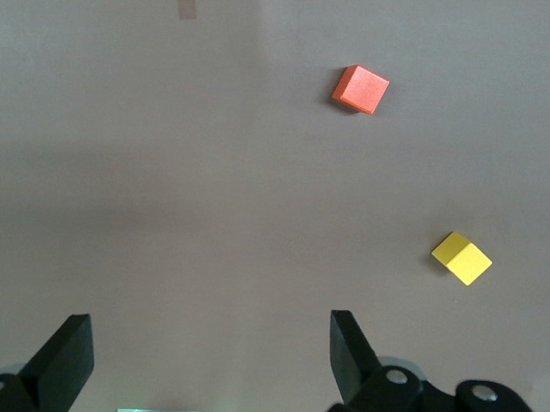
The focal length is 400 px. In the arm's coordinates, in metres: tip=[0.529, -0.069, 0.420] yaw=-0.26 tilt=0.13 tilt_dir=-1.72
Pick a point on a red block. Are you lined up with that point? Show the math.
Red block: pixel (359, 89)
Going straight down, the gripper lands at: (227, 147)
Error right in the picture ≈ 0.172 m
Error up in the picture ≈ 0.081 m
Picture right, in the arm's axes = (cos(yaw), sin(yaw)) = (cos(-0.26), sin(-0.26)) = (0.966, -0.257)
Picture up, in the arm's axes = (-sin(yaw), cos(yaw)) = (0.257, 0.966)
Move = error right × picture right + error up × picture up = 0.172 × (0.966, -0.257) + 0.081 × (0.257, 0.966) = (0.187, 0.034) m
New position = tip + move = (0.529, -0.069) + (0.187, 0.034) = (0.716, -0.035) m
Distance to move = √(0.187² + 0.034²) = 0.190 m
Lined up (within 0.02 m)? 0.190 ≥ 0.02, so no
